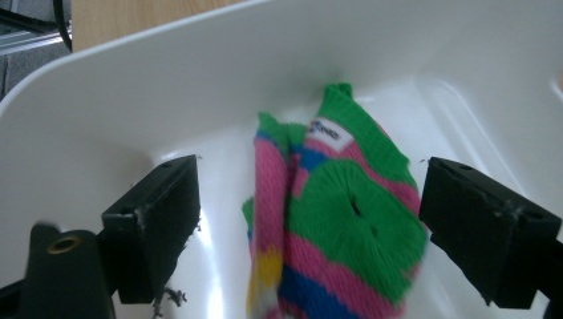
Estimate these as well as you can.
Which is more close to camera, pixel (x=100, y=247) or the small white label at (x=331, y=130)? pixel (x=100, y=247)
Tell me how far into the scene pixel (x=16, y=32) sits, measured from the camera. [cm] 109.7 cm
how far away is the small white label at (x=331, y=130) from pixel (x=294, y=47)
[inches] 2.1 in
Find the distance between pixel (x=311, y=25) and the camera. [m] 0.159 m
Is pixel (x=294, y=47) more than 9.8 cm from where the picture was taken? yes
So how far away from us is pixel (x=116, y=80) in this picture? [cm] 15.2 cm
